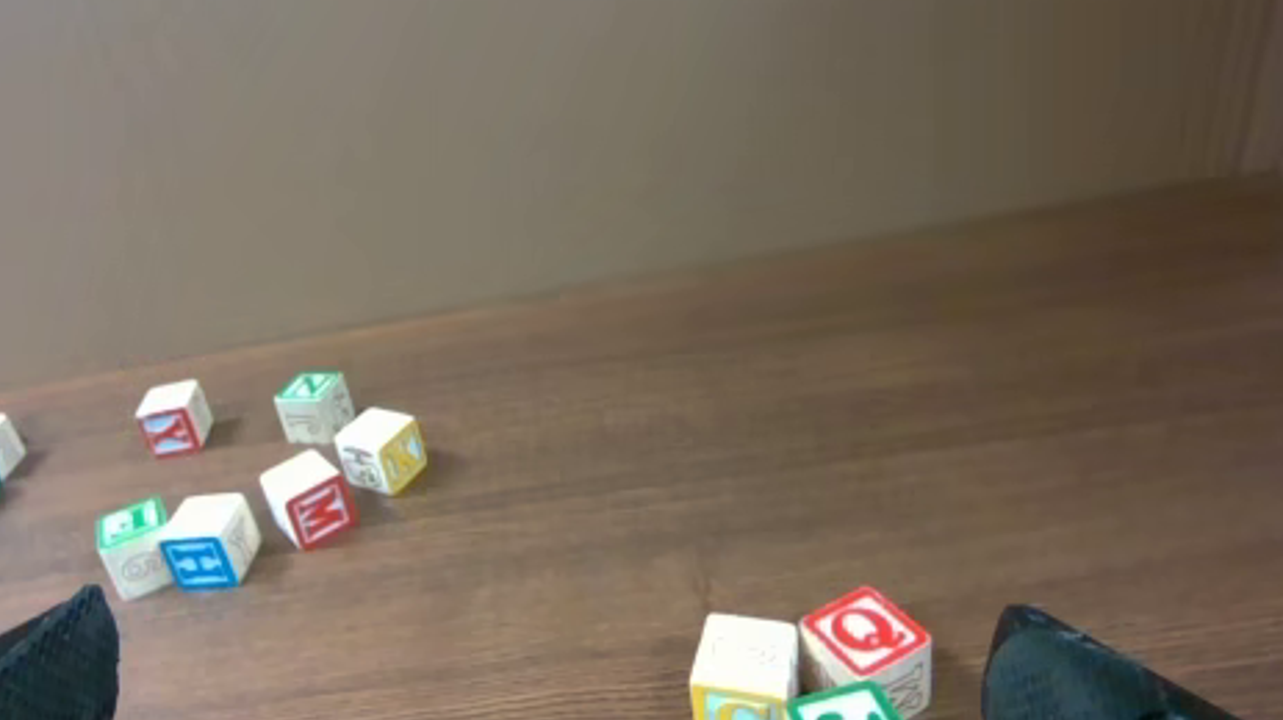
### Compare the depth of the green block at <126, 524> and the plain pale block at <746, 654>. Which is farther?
the green block

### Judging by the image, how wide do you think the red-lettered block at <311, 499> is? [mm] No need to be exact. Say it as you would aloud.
thirty-four millimetres

